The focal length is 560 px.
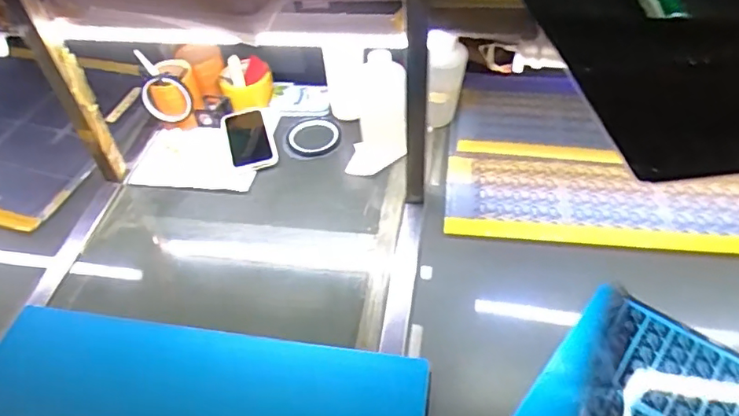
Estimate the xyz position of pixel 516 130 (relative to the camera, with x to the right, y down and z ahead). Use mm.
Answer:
(247, -130, 947)

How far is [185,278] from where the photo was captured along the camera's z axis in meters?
1.102

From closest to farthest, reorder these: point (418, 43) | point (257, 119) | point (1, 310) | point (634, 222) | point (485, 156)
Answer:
point (418, 43)
point (634, 222)
point (485, 156)
point (257, 119)
point (1, 310)

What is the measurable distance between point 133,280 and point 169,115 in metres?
0.364

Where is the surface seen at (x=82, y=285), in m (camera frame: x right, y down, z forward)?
(-0.594, 0.161, 1.128)

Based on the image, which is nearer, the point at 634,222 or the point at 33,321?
the point at 33,321

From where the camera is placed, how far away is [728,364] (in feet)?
2.175

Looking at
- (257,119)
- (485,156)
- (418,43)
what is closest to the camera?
(418,43)

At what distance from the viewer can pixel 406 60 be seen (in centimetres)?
73.7

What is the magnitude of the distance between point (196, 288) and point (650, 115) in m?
0.901

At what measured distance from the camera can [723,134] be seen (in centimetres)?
98.8

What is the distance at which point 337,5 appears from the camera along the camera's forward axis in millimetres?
692

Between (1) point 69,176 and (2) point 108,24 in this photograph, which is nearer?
(2) point 108,24

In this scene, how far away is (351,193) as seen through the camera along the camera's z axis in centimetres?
87.6

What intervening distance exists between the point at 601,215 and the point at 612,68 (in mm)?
285

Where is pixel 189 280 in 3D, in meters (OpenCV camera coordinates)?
(-0.359, 0.145, 1.101)

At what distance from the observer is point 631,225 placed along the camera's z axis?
2.662 ft

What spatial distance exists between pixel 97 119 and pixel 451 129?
568mm

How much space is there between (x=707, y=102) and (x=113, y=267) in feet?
3.721

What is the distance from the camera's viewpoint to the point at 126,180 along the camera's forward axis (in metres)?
0.923

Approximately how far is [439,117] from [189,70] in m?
0.428

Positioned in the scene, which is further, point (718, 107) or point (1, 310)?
point (1, 310)

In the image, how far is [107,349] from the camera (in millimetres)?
711
